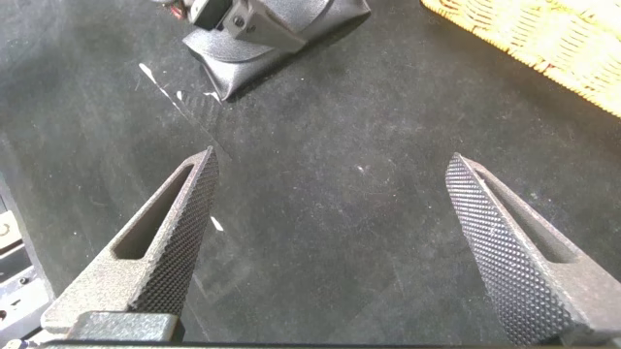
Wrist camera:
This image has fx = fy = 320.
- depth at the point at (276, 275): 0.256m.
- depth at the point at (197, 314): 0.268m.
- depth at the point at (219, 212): 0.286m.
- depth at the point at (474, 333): 0.205m.
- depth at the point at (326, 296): 0.241m.
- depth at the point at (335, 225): 0.252m.
